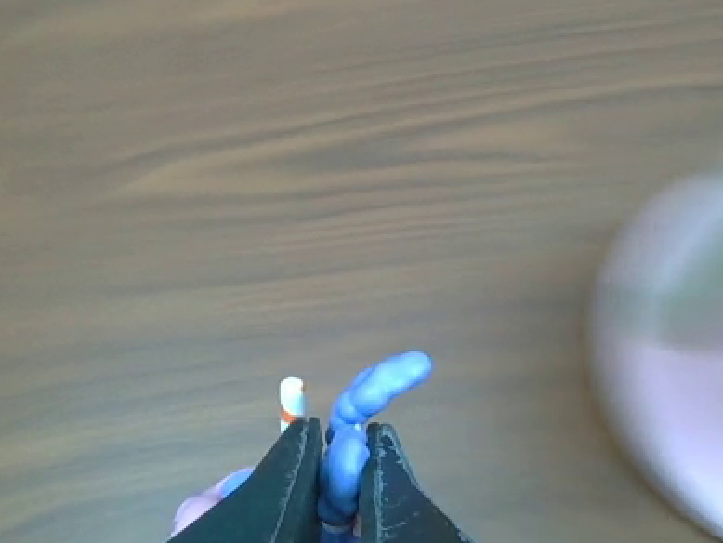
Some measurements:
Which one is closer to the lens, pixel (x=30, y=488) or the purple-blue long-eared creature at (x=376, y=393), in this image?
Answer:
purple-blue long-eared creature at (x=376, y=393)
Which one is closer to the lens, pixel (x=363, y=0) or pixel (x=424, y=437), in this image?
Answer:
pixel (x=424, y=437)
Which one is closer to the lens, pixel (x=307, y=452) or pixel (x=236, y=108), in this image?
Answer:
pixel (x=307, y=452)
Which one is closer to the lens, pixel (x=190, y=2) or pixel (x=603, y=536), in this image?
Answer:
pixel (x=603, y=536)
